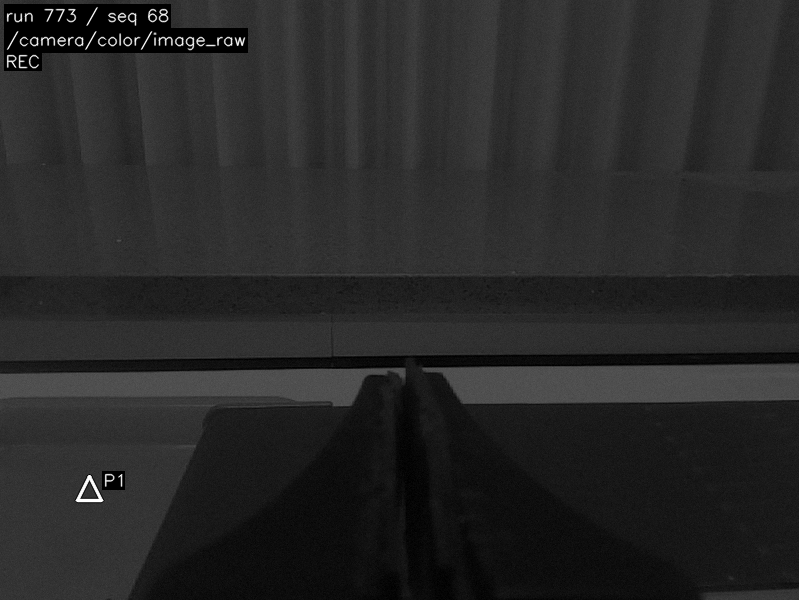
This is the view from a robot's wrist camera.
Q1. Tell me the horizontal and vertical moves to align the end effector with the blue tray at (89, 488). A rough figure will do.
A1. Left 205 millimeters; down 208 millimeters

